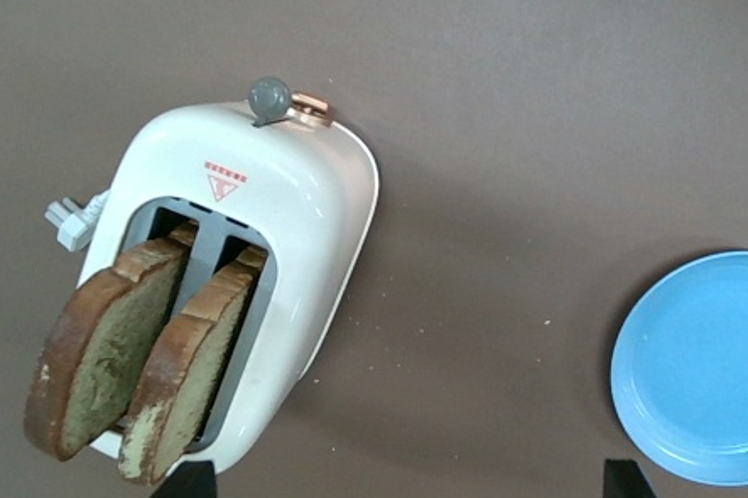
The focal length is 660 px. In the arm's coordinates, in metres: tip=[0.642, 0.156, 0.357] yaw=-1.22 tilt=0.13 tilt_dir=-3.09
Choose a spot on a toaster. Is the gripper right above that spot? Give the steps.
Toaster: at (272, 235)
Spot straight below the gripper: (459, 204)
Error right in the image ≈ -0.098 m
Error up in the image ≈ 0.015 m, ignoring height (the point only appears below the landing spot because of the viewpoint)
Image right, in the arm's axes = (cos(yaw), sin(yaw)) = (cos(-1.22), sin(-1.22)) = (0.344, -0.939)
Image up, in the arm's axes = (-sin(yaw), cos(yaw)) = (0.939, 0.344)
Move = error right × image right + error up × image up = -0.098 × (0.344, -0.939) + 0.015 × (0.939, 0.344) = (-0.020, 0.097) m
New position = tip + move = (0.642, 0.156) + (-0.020, 0.097) = (0.622, 0.253) m
Length of the move = √((-0.020)² + 0.097²) = 0.099 m
Lined up (within 0.02 m)? 0.099 ≥ 0.02, so no
